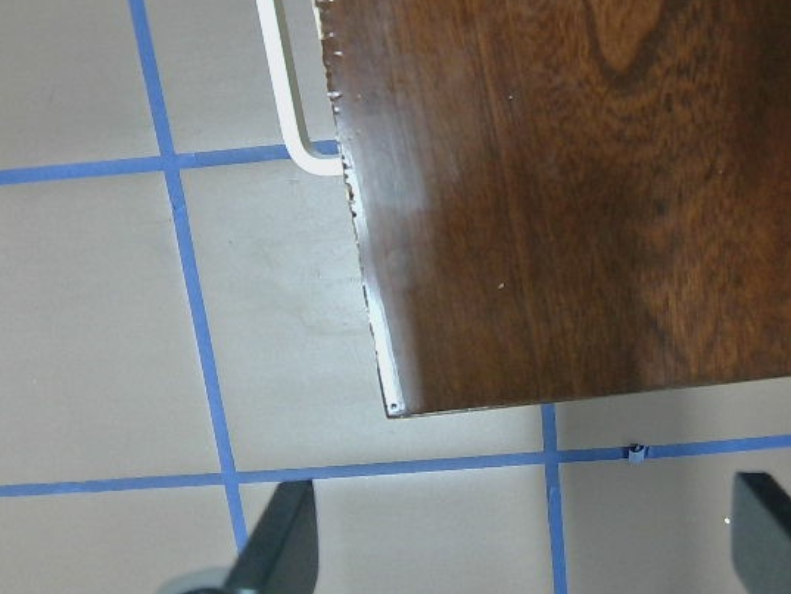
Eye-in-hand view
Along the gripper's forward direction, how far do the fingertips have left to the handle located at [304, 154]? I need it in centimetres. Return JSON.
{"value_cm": 14.3}
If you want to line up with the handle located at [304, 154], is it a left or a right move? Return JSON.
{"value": "left"}
